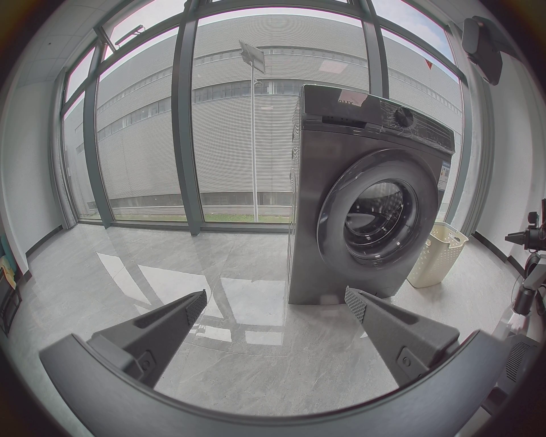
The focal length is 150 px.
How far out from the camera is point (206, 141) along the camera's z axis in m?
1.023

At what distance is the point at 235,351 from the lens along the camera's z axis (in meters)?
0.441

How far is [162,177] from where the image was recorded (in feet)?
3.778

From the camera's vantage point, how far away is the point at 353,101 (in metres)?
0.280

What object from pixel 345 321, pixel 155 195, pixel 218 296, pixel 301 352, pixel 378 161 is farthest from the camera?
pixel 155 195

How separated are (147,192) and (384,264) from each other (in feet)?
6.361

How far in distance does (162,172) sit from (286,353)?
157.0cm

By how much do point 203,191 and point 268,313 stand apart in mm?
1069

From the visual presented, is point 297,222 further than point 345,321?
No

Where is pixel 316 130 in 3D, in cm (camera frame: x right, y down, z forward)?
(11.0, -21.7, 32.6)

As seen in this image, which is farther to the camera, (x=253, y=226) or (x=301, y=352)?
(x=253, y=226)

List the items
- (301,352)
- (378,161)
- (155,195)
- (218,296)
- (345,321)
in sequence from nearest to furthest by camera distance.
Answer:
(378,161) → (301,352) → (345,321) → (218,296) → (155,195)

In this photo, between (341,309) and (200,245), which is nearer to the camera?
(341,309)

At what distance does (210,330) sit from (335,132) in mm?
839

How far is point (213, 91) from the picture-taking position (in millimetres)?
850

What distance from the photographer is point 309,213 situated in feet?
1.396

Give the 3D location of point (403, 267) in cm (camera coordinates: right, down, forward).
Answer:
(58.6, 22.1, 50.4)

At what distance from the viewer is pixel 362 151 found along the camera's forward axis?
0.337 meters

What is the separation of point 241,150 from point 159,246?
3.385 feet

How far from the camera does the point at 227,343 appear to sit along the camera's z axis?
1.531 feet

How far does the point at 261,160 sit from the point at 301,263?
851mm

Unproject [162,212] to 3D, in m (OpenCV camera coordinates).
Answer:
(-1.134, -0.063, 1.313)

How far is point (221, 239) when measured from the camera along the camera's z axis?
1.171 m
